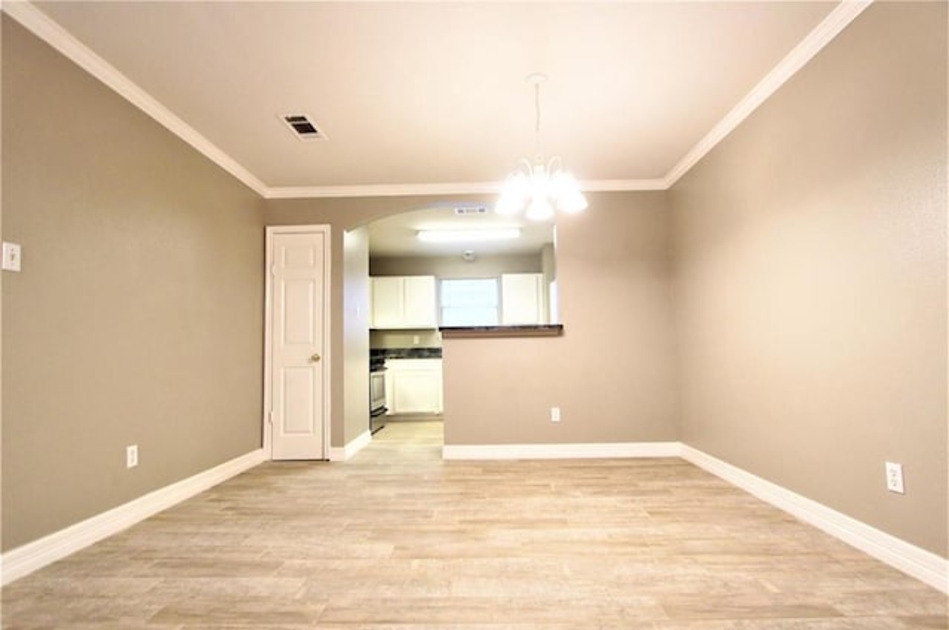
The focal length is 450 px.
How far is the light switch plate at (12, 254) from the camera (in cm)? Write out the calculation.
Endpoints: (12, 242), (11, 271)
Physical size: about 11.9 cm
Apparent size = sqrt((12 - 11)^2 + (271 - 242)^2) = 29 px
Distance from the camera = focal length * physical size / apparent size = 450 * 11.9 / 29 = 184.7 cm
